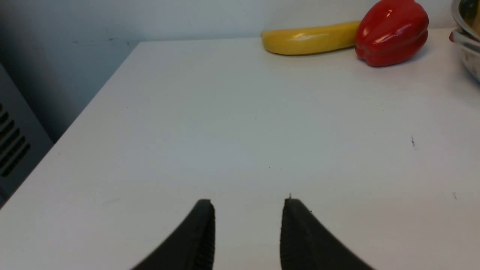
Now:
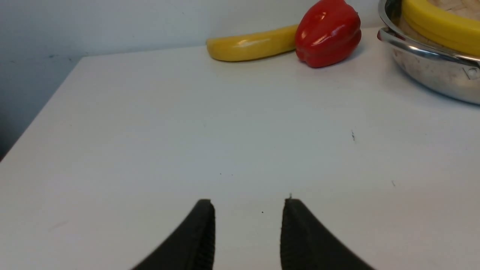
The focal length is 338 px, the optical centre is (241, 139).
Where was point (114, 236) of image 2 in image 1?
[164, 217]
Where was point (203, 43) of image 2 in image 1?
[258, 35]
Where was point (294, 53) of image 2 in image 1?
[352, 50]
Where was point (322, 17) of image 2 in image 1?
[388, 14]
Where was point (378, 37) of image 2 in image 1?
[451, 38]
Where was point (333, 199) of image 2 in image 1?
[389, 205]
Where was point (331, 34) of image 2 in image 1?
[396, 33]
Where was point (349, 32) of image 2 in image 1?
[415, 31]
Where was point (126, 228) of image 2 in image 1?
[176, 211]
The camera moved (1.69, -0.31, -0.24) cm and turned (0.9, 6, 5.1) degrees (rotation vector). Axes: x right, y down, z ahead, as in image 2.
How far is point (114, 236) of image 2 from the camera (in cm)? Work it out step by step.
Same point in image 1: (164, 217)
Lens distortion: small
Corrected for the turn = (164, 217) rotated by (-0.9, -6, -5.1) degrees = (133, 233)
Parallax in x = 133 - 114 = 19 px
Pixels from centre = 133 - 241 = -108 px
Depth = (focal length * move right - pixels from centre * move ahead) / parallax = (338 * 1.69 - (-108) * (-0.24)) / 19 = (571.22 - 25.92) / 19 = 545.3 / 19 = 28.7 cm
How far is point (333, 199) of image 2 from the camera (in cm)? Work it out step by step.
Same point in image 1: (389, 205)
Lens distortion: small
Corrected for the turn = (389, 205) rotated by (-0.9, -6, -5.1) degrees = (354, 196)
Parallax in x = 354 - 333 = 21 px
Pixels from centre = 354 - 241 = 113 px
Depth = (focal length * move right - pixels from centre * move ahead) / parallax = (338 * 1.69 - 113 * (-0.24)) / 21 = (571.22 - (-27.12)) / 21 = 598.34 / 21 = 28.5 cm
